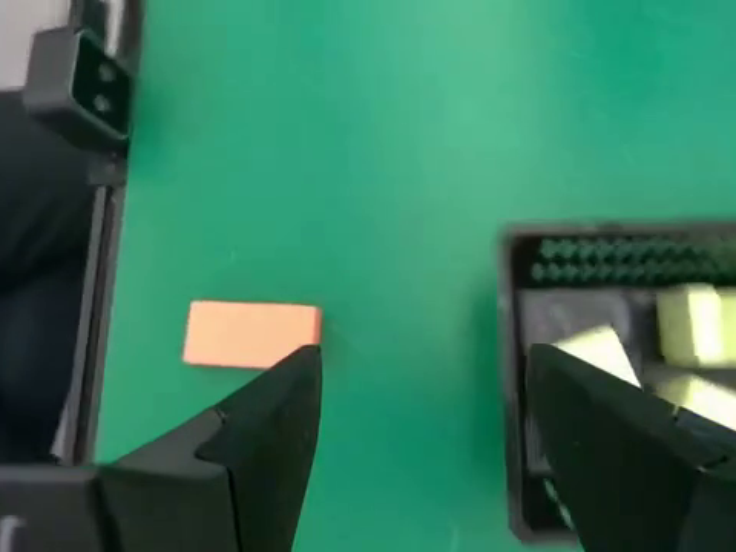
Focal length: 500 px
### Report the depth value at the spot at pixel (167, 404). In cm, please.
Depth: 23.3 centimeters.

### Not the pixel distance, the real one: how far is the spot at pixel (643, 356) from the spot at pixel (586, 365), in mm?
Straight line: 142 millimeters.

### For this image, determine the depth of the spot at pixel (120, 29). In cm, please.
That's 27.7 centimeters.

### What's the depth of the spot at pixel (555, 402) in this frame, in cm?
About 9.0 centimeters from the camera.

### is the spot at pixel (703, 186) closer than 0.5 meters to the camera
Yes.

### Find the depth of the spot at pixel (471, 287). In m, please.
Roughly 0.228 meters.

